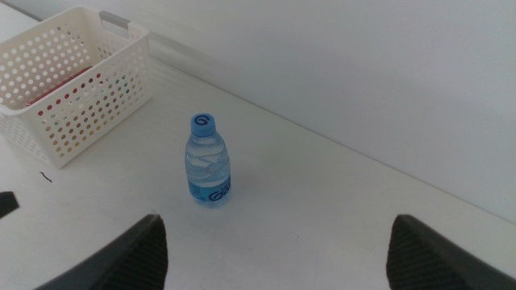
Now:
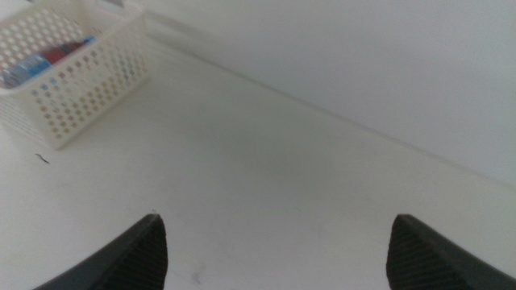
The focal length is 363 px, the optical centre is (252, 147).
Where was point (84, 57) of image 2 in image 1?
[88, 77]
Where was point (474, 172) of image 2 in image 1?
[470, 195]
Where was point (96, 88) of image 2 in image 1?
[99, 108]
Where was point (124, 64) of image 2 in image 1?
[127, 85]
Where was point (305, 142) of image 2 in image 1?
[303, 163]
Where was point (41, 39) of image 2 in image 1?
[47, 58]
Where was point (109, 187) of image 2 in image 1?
[110, 206]
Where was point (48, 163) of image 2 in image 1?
[50, 181]
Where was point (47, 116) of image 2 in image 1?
[51, 135]
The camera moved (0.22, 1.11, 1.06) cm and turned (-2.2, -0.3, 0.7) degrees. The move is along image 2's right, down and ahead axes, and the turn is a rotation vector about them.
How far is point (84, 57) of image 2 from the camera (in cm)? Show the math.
Match in image 1: (88, 77)
Lens distortion: small
With the camera's turn undone = (88, 77) rotated by (2.2, 0.3, -0.7) degrees = (88, 65)
Shift in y = 65 − 57 = 8 px, too small to triangulate
Estimated depth ≈ 54.5 cm
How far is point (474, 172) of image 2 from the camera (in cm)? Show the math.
Match in image 1: (470, 195)
Lens distortion: small
With the camera's turn undone = (470, 195) rotated by (2.2, 0.3, -0.7) degrees = (472, 178)
Shift in y = 178 − 172 = 6 px, too small to triangulate
Estimated depth ≈ 58.4 cm
